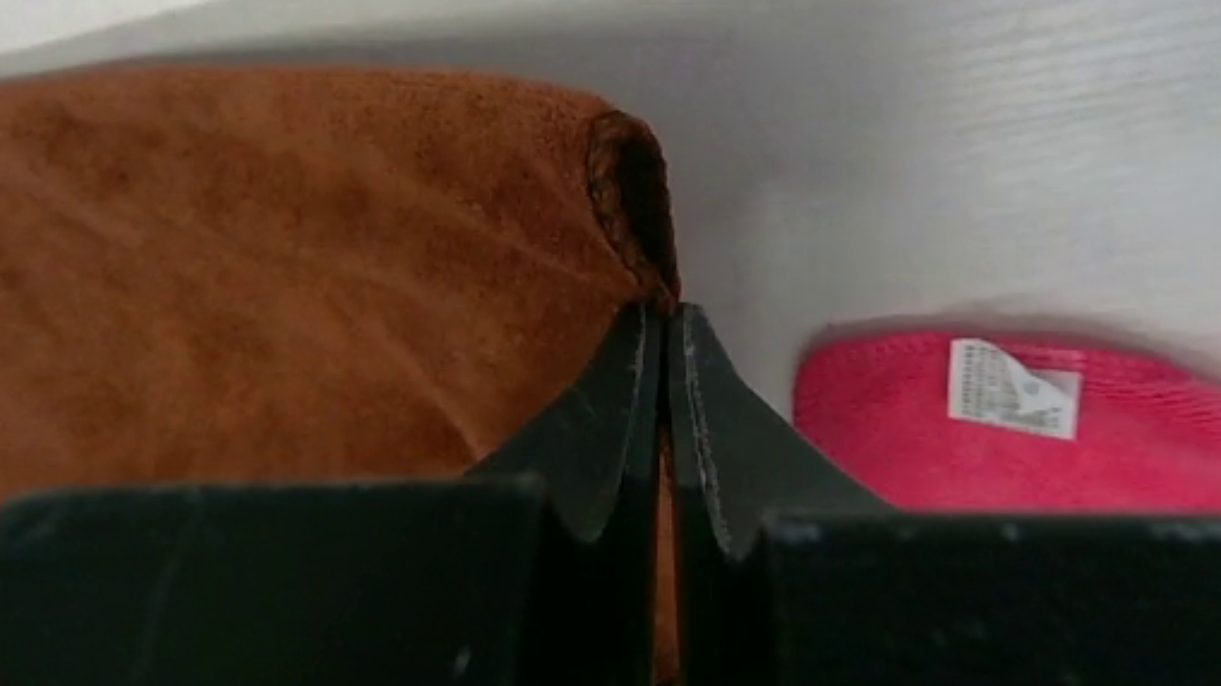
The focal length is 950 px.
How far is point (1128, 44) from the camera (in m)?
0.172
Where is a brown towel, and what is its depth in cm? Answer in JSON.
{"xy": [166, 274], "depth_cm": 22.4}
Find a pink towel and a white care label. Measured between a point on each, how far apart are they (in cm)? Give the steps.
Pink towel: pixel (1169, 442), depth ≈ 19.1 cm
White care label: pixel (994, 389), depth ≈ 19.3 cm
Difference in the image plane ≈ 3.7 cm
Depth difference = 19.3 - 19.1 = 0.2 cm
Straight-line distance = √(difference in the image plane² + depth difference²) = √(3.7² + 0.2²) = 3.7 cm
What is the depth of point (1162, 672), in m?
0.030
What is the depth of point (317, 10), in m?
0.200
